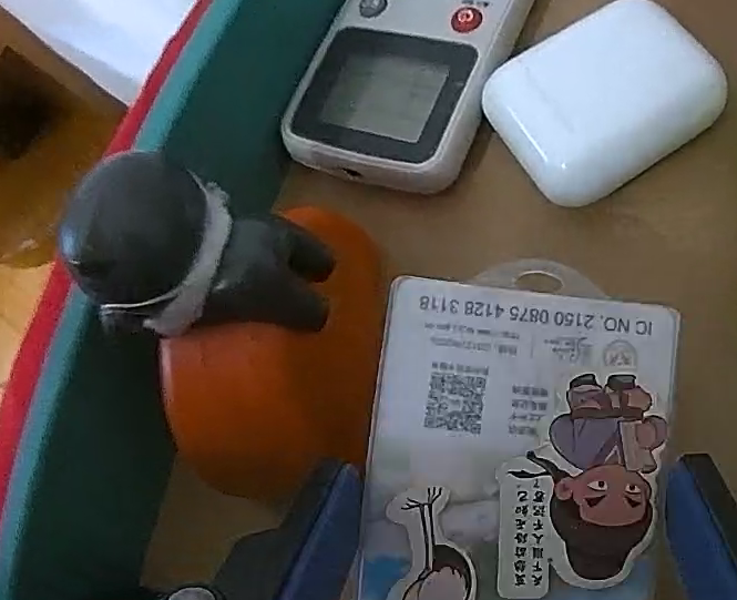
In camera coordinates, point (200, 240) has a depth of 12.2 cm.
Point (228, 110) lies at roughly 17.0 cm from the camera.
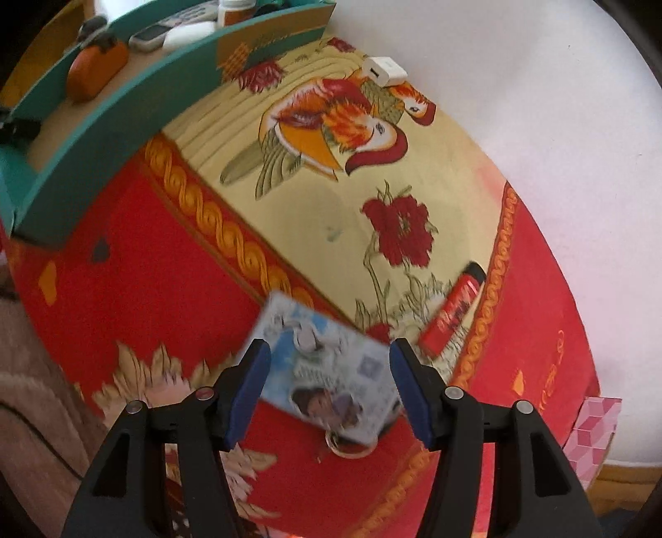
In camera coordinates, point (320, 228) has a depth of 15.4 cm.
Point (250, 267) lies at roughly 13.8 cm from the camera.
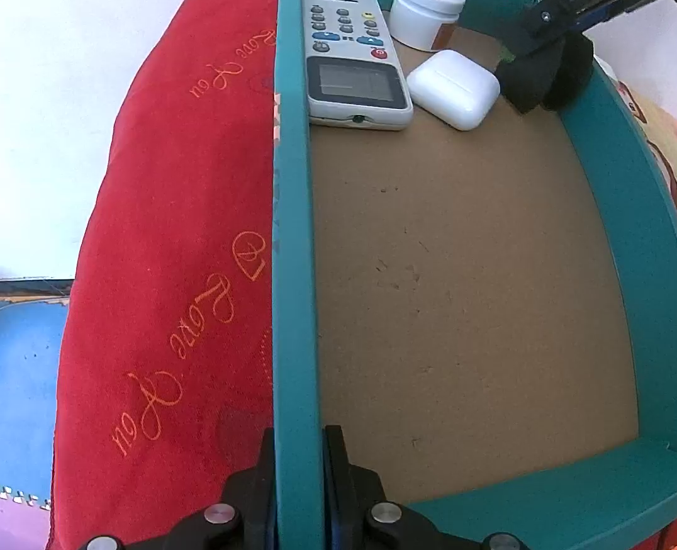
In camera coordinates, point (621, 354) has a depth of 16.2 cm.
Point (553, 501) lies at roughly 11.2 cm from the camera.
